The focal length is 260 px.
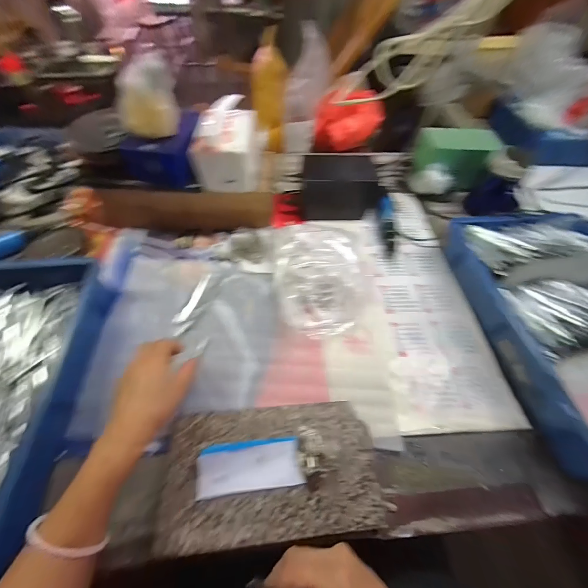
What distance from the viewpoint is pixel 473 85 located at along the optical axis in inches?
36.63

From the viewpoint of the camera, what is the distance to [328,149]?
2.466ft

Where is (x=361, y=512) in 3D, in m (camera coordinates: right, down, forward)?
(0.074, 0.240, 0.289)

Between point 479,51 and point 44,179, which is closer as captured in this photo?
point 44,179

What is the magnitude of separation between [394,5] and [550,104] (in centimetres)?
91.5

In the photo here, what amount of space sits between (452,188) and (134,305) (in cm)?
76.5

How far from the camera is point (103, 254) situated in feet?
1.693

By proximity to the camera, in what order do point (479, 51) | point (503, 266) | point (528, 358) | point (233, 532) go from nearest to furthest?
point (233, 532), point (528, 358), point (503, 266), point (479, 51)

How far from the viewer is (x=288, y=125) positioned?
2.421 feet

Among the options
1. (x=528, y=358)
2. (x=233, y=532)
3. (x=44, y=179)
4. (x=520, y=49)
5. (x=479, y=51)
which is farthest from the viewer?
(x=479, y=51)

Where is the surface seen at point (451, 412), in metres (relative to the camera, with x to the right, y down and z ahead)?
(0.228, 0.172, 0.380)

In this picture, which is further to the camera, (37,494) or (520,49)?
(520,49)

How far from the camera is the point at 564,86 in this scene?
2.669 ft

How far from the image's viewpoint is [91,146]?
430 millimetres

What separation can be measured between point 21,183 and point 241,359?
2.063ft

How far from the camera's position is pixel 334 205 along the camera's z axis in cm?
63.8

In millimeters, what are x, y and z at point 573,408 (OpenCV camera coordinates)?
(332, 137, 312)

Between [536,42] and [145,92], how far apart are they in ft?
4.280

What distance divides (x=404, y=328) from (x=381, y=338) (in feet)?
0.182

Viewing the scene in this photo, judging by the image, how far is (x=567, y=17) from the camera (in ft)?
3.701

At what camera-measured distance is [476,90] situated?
93.0 centimetres

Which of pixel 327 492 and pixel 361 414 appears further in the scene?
pixel 361 414

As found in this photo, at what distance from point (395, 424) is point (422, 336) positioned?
0.523 ft
